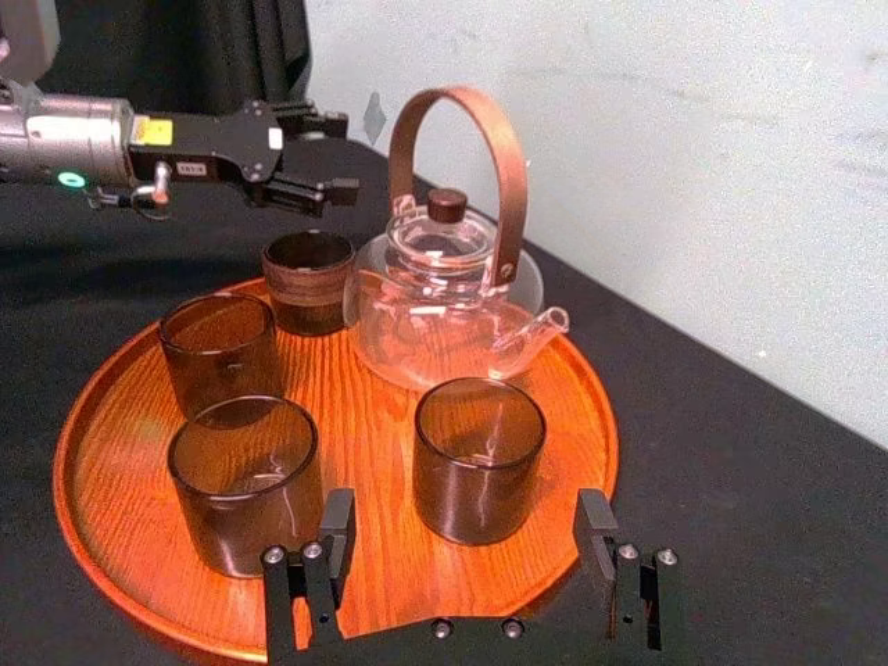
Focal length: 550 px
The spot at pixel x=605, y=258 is 2.0 centimetres above the tabletop.
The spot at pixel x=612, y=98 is 15.9 centimetres above the tabletop.
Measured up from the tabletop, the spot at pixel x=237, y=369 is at 4.7 centimetres.
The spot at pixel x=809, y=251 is 10.2 centimetres above the tabletop.
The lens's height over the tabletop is 24.9 centimetres.
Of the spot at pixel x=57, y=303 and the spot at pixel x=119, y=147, the spot at pixel x=119, y=147 is higher.
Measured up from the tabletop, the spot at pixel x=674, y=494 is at 0.0 centimetres.
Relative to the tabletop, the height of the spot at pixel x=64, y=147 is 13.8 centimetres.
